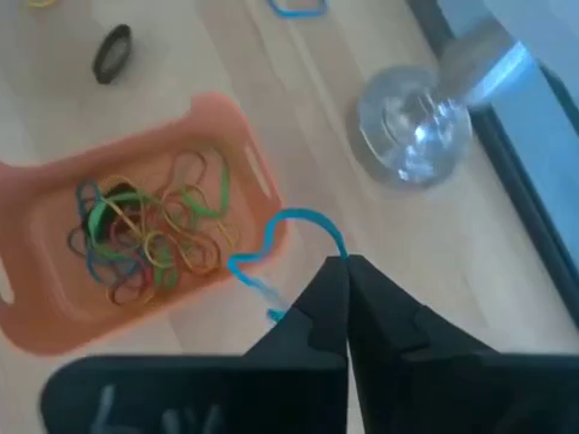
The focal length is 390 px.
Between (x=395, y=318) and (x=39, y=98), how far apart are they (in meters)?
0.405

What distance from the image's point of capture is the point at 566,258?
0.447 metres

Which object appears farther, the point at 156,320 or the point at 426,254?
the point at 426,254

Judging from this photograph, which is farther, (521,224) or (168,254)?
(521,224)

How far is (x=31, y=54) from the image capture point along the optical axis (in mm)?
368

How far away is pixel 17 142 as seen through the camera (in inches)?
13.75

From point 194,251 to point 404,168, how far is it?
0.221 m

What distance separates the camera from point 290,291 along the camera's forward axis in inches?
14.73

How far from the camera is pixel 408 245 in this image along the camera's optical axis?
0.414 meters

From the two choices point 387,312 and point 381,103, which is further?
point 381,103

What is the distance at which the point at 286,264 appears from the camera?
14.93 inches

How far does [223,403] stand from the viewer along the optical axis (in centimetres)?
3.5

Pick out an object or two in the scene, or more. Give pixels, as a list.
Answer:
- blue rubber band (274, 235)

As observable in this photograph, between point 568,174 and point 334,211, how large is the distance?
0.319 meters

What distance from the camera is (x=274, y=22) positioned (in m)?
0.437

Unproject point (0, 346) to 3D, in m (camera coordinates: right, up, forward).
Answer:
(-0.230, -0.103, 0.313)

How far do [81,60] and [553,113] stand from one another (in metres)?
0.557

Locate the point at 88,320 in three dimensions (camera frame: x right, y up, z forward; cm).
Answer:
(-16.8, -8.6, 32.8)
